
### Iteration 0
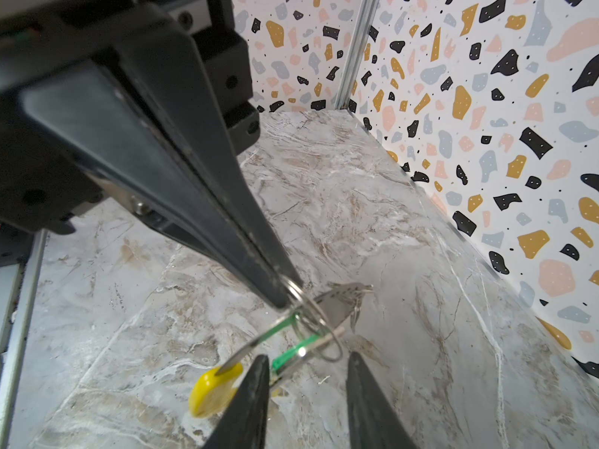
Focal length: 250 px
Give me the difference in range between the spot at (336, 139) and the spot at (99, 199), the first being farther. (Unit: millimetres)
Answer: Approx. 577 mm.
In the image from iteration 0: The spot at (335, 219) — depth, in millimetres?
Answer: Approx. 501 mm.
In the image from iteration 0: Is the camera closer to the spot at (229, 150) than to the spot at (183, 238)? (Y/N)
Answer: Y.

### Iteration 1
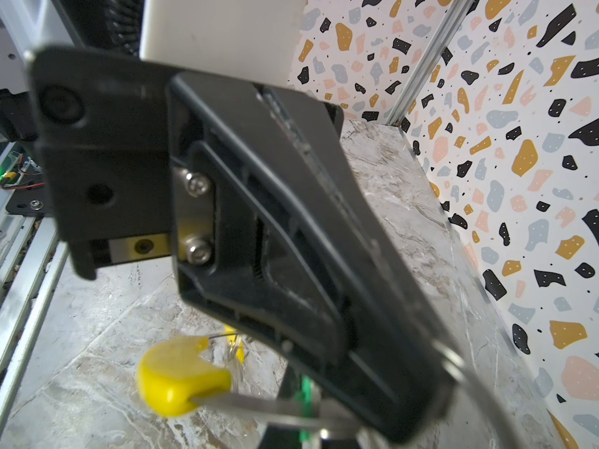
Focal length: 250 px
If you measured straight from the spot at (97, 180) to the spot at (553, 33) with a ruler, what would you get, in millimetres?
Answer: Approx. 690 mm.
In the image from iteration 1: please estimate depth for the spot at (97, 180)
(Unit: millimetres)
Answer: Approx. 71 mm.
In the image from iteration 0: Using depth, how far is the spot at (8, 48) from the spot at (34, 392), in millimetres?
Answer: Approx. 359 mm.
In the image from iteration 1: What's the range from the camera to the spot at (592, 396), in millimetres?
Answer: Approx. 377 mm.
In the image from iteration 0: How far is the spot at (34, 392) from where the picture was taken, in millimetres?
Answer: Approx. 273 mm.
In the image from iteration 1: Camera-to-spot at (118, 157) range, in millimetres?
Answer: Approx. 70 mm.
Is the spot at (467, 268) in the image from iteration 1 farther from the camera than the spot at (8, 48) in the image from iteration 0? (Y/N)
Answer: Y.
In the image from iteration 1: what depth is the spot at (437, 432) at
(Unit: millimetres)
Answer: Approx. 349 mm.
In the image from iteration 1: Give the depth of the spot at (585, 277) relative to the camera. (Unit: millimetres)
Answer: Approx. 387 mm.
